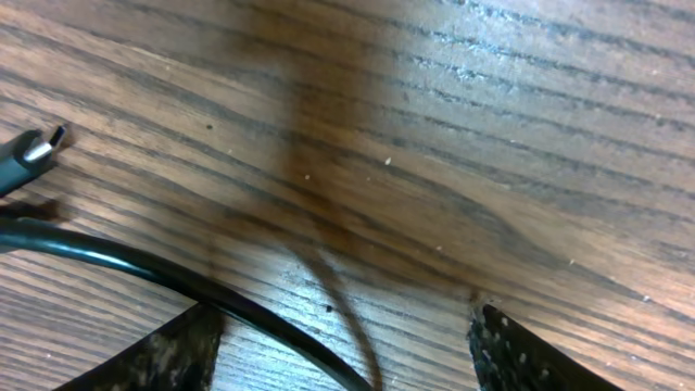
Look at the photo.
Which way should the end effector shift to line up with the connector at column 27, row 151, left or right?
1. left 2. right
1. left
